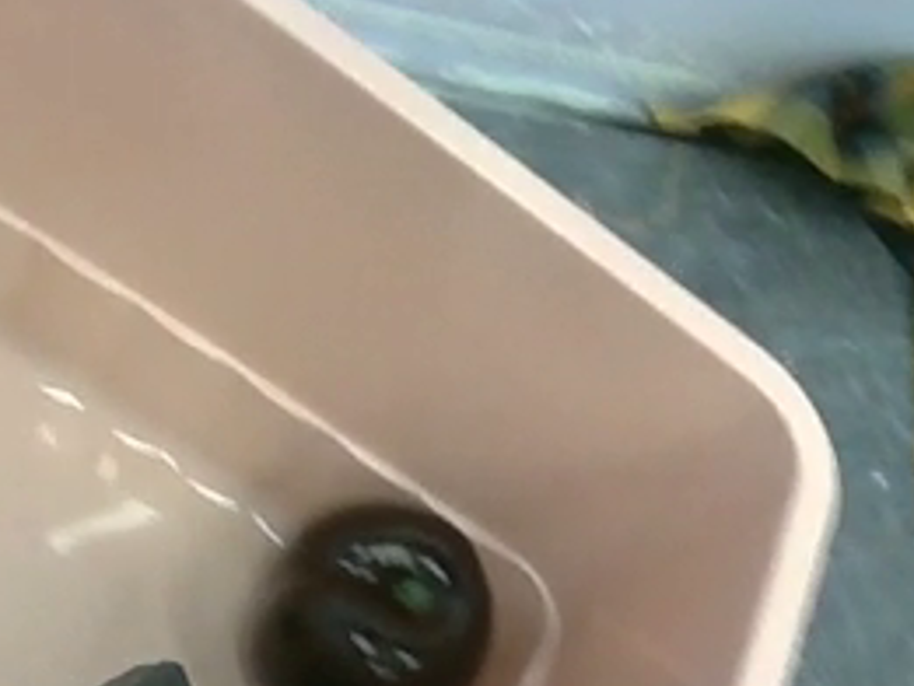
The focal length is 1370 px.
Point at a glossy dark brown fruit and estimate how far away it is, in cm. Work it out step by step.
Pixel: (372, 628)
Edges: (257, 623), (492, 623)
Apparent span = 492 - 257 = 235 px
Real span ~ 6.0 cm
Depth = focal length * real span / apparent span = 1370 * 6.0 / 235 = 35.0 cm
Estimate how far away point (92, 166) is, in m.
0.337
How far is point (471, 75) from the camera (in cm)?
53.5
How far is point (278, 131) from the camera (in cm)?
31.3
